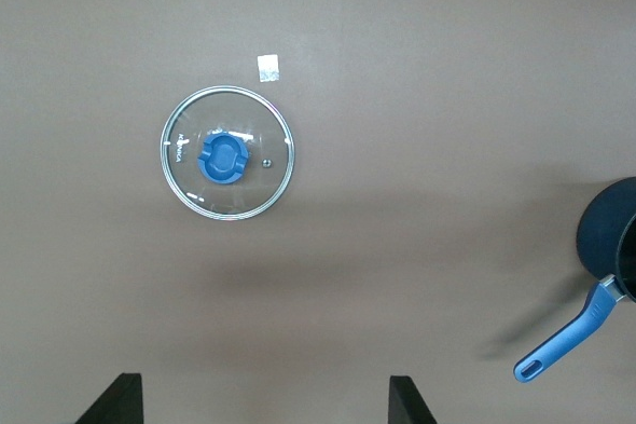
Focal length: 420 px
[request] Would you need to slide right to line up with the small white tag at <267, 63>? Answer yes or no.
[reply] no
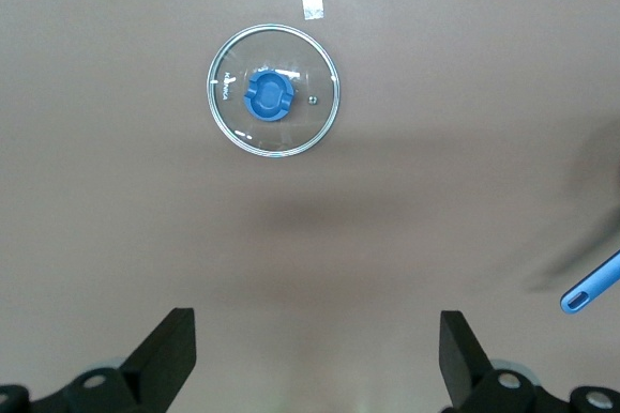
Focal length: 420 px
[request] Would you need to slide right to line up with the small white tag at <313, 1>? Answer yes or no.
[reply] no
